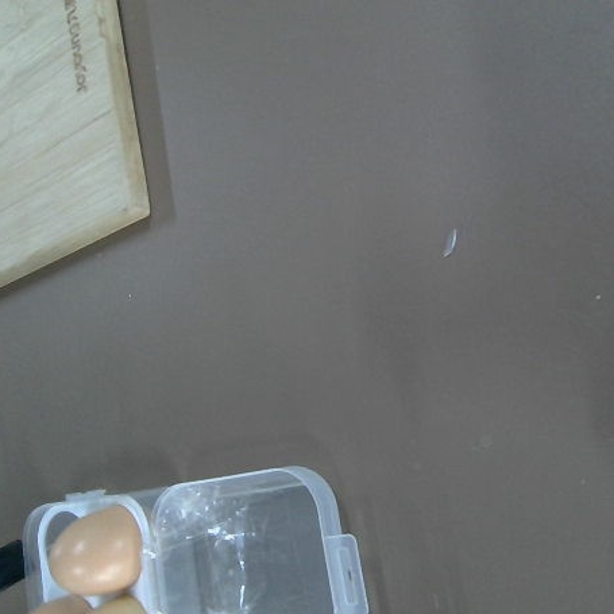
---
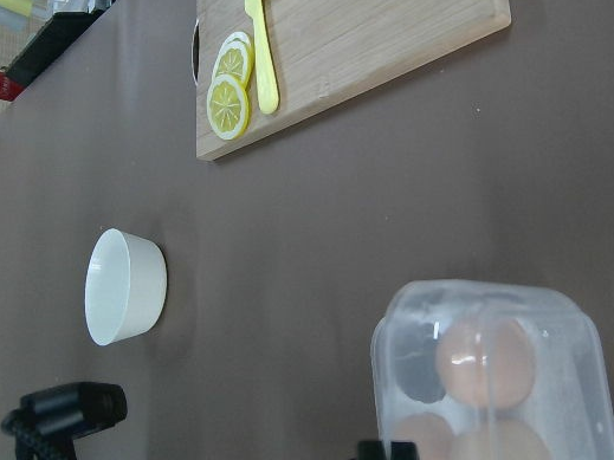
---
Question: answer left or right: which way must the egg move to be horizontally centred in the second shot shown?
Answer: left

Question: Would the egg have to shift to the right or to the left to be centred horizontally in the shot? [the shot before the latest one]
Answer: right

